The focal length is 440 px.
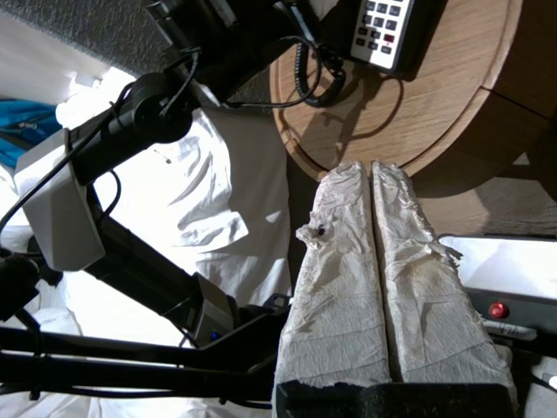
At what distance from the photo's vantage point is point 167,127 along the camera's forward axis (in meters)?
0.497

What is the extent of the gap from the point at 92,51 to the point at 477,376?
86.7cm

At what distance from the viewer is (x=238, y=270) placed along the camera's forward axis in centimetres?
98.5

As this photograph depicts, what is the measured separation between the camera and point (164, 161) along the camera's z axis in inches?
36.93

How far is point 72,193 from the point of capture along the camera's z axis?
19.60 inches

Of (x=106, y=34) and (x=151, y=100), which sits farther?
(x=106, y=34)

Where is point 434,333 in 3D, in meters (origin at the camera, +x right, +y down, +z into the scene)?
(0.028, 0.023, 0.076)

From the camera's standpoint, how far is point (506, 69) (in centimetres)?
39.3

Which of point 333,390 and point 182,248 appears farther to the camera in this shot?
point 182,248

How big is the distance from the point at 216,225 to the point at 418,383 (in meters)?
0.874

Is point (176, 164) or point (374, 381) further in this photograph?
point (176, 164)

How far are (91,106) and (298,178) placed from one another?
612 mm

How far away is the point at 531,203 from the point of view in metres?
0.948

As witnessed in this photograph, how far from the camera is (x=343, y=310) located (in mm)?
82

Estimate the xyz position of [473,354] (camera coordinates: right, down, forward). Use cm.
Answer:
(3.4, 2.5, 7.2)

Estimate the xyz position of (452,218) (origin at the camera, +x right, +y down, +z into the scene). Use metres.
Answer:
(0.464, 0.024, 1.116)

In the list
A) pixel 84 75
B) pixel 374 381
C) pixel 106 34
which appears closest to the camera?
pixel 374 381

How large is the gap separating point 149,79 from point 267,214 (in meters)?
0.582

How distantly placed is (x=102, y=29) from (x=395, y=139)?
23.38 inches

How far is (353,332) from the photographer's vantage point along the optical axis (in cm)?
7.9

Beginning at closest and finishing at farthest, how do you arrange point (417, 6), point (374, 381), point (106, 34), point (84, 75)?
point (374, 381), point (417, 6), point (106, 34), point (84, 75)

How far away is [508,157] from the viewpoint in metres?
0.506

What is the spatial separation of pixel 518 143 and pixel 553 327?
1.149ft
